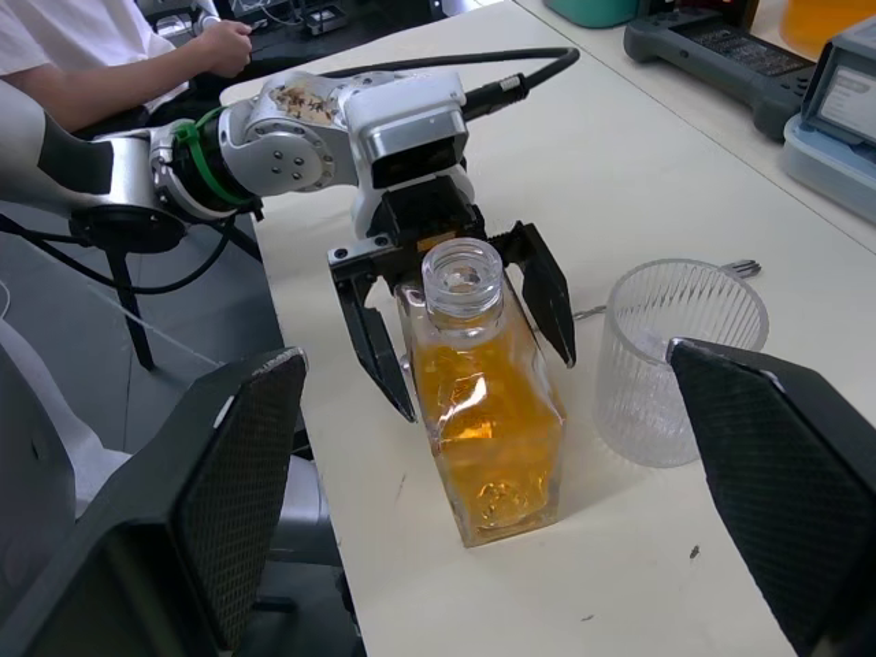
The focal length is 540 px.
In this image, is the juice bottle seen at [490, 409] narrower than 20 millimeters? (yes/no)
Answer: no
